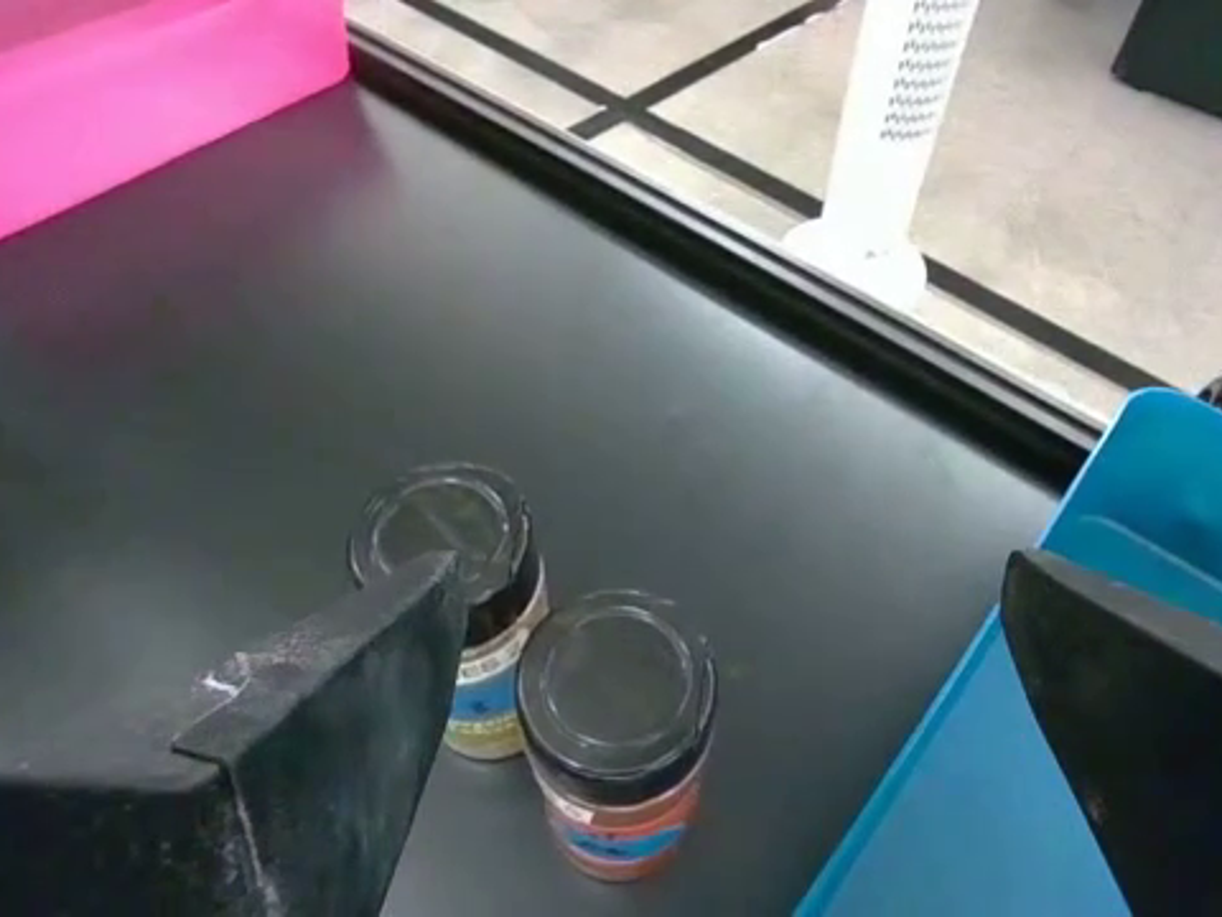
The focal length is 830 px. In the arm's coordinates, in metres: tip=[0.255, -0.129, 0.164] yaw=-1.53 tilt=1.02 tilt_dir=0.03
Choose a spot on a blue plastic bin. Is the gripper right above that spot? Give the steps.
Blue plastic bin: pixel (1202, 510)
Where the gripper would land: (699, 878)
Error right in the image ≈ 0.189 m
Error up in the image ≈ 0.119 m
Image right, in the arm's axes = (cos(yaw), sin(yaw)) = (cos(-1.53), sin(-1.53)) = (0.041, -0.999)
Image up, in the arm's axes = (-sin(yaw), cos(yaw)) = (0.999, 0.041)
Move = error right * image right + error up * image up = 0.189 * (0.041, -0.999) + 0.119 * (0.999, 0.041) = (0.127, -0.184) m
New position = tip + move = (0.255, -0.129) + (0.127, -0.184) = (0.382, -0.313) m
Length of the move = sqrt(0.127^2 + (-0.184)^2) = 0.224 m
Lined up (within 0.02 m)? 0.224 >= 0.02, so no
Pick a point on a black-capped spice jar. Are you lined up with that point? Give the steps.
Black-capped spice jar: pixel (614, 678)
Where the gripper would land: (699, 878)
Error right in the image ≈ -0.022 m
Error up in the image ≈ 0.019 m
Image right, in the arm's axes = (cos(yaw), sin(yaw)) = (cos(-1.53), sin(-1.53)) = (0.041, -0.999)
Image up, in the arm's axes = (-sin(yaw), cos(yaw)) = (0.999, 0.041)
Move = error right * image right + error up * image up = -0.022 * (0.041, -0.999) + 0.019 * (0.999, 0.041) = (0.018, 0.023) m
New position = tip + move = (0.255, -0.129) + (0.018, 0.023) = (0.273, -0.106) m
Length of the move = sqrt(0.018^2 + 0.023^2) = 0.029 m
Lined up (within 0.02 m)? 0.029 >= 0.02, so no
